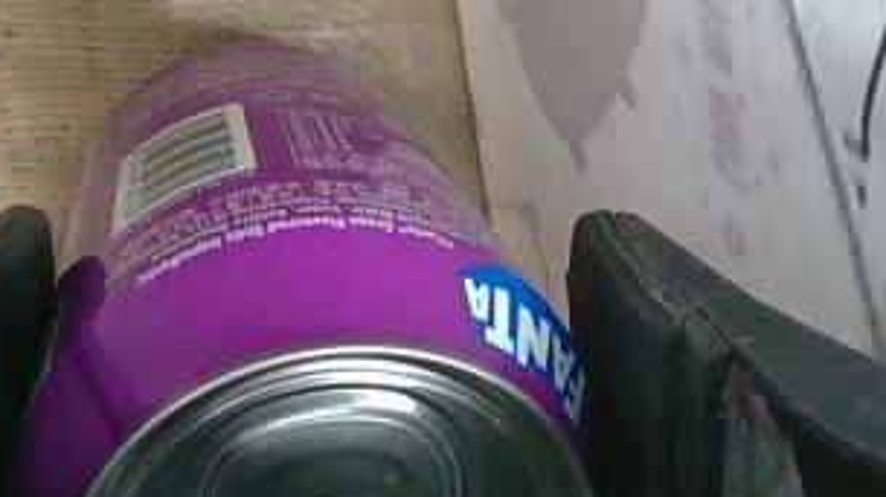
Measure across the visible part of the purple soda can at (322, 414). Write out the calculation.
True size ≈ 5.6 cm
Opposite edges: (27, 414), (579, 414)
Apparent size = 579 - 27 = 552 px
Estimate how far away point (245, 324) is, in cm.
10.8
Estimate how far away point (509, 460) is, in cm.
11.2
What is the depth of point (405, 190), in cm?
13.4
